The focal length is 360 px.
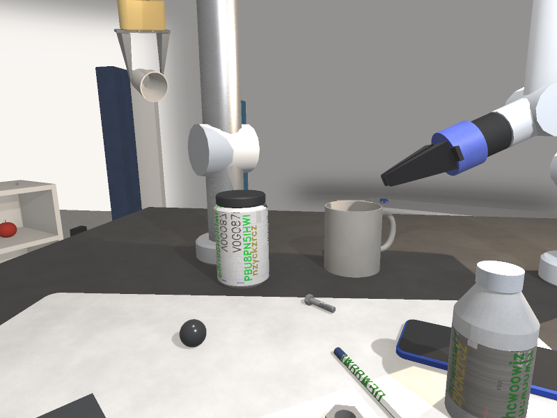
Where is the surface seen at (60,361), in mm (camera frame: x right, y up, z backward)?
(-218, -152, -362)

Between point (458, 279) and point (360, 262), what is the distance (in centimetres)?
15.0

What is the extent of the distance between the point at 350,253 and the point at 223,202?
0.209 m

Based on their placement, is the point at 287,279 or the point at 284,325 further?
the point at 287,279

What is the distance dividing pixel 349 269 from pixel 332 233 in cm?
6.2

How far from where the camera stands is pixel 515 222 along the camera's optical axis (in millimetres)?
878

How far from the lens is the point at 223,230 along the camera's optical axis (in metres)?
0.510

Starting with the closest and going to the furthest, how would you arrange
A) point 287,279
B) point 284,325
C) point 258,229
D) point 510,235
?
point 284,325 < point 258,229 < point 287,279 < point 510,235

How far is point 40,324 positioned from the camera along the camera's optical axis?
1.423ft

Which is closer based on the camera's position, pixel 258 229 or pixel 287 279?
pixel 258 229

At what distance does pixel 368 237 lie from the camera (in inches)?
21.66

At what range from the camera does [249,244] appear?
0.510m

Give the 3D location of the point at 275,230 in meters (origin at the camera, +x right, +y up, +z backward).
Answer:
(-0.007, -0.050, -0.831)

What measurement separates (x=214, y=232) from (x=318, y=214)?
1.394ft

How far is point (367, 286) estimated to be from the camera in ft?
1.731

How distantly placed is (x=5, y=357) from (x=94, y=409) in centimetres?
14.9

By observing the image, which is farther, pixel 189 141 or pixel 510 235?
pixel 510 235

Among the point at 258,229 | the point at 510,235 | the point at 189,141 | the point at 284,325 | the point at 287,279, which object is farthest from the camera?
the point at 510,235

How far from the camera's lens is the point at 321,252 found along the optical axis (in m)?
0.679

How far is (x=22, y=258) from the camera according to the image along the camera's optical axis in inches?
26.34

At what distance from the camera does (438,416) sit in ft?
0.941

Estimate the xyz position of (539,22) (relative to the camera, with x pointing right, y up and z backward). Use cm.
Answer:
(33.6, 24.0, -46.7)

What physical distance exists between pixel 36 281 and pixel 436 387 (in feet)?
1.875
